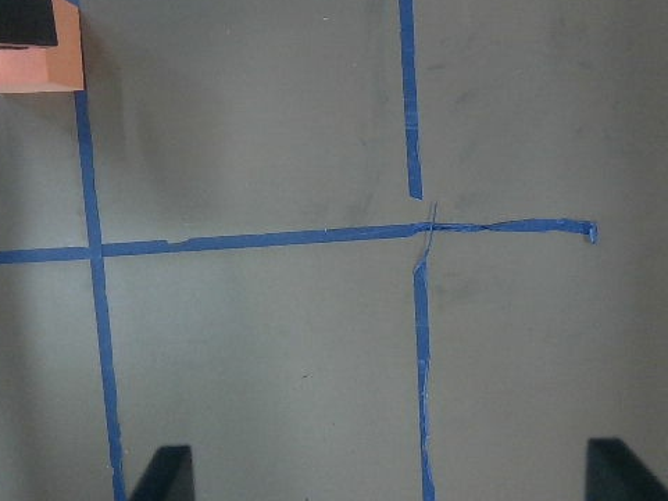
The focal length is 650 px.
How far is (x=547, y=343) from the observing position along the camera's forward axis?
50.2cm

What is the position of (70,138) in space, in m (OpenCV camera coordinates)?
(-0.196, -0.084, 0.477)

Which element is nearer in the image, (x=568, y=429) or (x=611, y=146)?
(x=611, y=146)

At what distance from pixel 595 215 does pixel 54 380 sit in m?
0.434

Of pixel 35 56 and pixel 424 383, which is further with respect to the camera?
pixel 424 383

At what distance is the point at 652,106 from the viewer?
47.5 cm

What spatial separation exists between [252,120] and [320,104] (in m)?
0.052

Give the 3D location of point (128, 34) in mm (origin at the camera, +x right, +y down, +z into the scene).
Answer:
(-150, -158, 466)

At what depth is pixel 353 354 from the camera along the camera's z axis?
0.503 meters

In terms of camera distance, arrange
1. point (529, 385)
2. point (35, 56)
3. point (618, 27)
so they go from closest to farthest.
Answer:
point (35, 56) → point (618, 27) → point (529, 385)

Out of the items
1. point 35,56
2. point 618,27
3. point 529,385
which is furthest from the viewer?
point 529,385

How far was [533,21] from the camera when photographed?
1.527ft

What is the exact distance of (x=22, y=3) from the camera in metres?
0.347

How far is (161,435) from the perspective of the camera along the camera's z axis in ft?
1.679

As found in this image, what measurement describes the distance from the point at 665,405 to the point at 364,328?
0.246m

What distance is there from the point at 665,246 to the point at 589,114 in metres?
0.118

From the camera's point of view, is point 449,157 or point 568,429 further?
point 568,429

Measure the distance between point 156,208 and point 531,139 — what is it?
28.6 centimetres

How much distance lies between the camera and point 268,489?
1.702 feet

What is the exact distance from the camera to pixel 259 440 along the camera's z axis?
513 millimetres

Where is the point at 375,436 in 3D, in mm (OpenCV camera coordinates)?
(33, 146, 512)

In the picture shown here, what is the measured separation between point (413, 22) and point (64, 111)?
265mm

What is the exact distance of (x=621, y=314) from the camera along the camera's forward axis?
49.8cm
